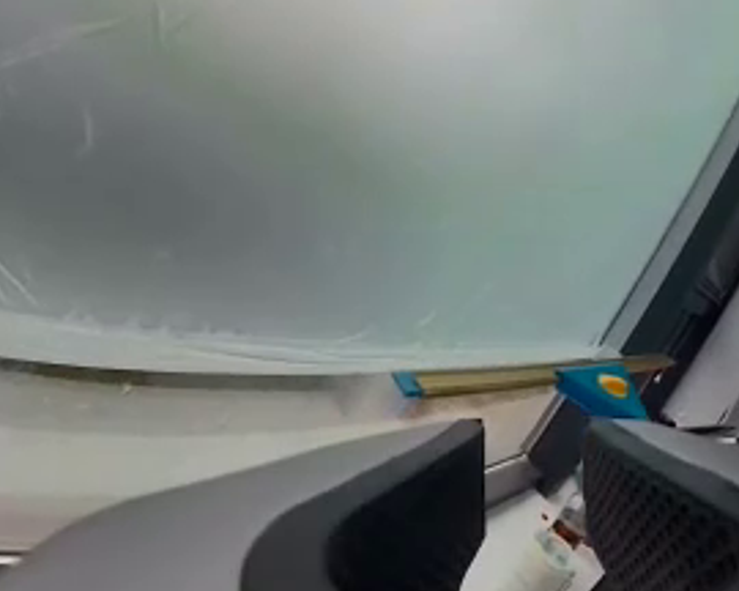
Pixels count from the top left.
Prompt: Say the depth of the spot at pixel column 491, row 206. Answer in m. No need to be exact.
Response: Around 0.47m.

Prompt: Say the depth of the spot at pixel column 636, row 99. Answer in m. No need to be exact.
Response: Around 0.49m.

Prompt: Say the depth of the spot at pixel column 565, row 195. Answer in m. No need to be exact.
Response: Around 0.53m.

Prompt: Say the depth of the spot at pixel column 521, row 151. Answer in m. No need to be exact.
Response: Around 0.44m.

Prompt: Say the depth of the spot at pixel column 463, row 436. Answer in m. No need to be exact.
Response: Around 0.11m.

